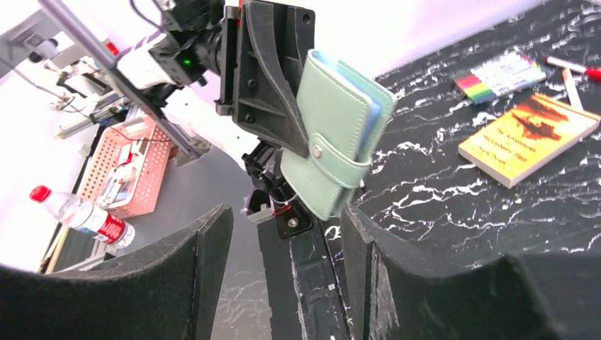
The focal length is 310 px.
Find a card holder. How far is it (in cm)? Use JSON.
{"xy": [345, 103], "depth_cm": 18.5}
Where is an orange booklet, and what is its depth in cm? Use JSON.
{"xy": [537, 130], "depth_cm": 50.0}
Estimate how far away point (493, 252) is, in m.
0.435
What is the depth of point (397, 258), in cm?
7.7
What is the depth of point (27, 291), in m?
0.040
